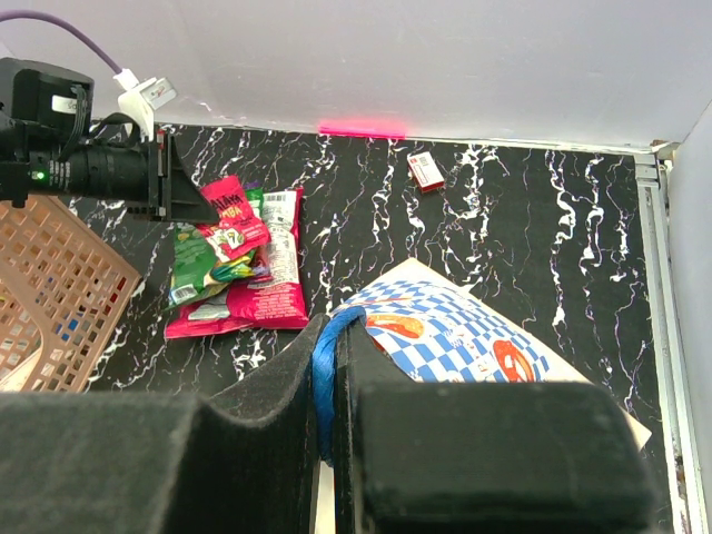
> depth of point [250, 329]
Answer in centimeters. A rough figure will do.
61 cm
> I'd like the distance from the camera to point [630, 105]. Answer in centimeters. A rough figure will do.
64 cm
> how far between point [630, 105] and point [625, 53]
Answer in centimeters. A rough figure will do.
9 cm
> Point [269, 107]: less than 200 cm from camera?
yes
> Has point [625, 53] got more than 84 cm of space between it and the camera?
no
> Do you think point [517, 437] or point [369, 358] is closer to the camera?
point [517, 437]
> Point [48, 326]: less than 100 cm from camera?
yes
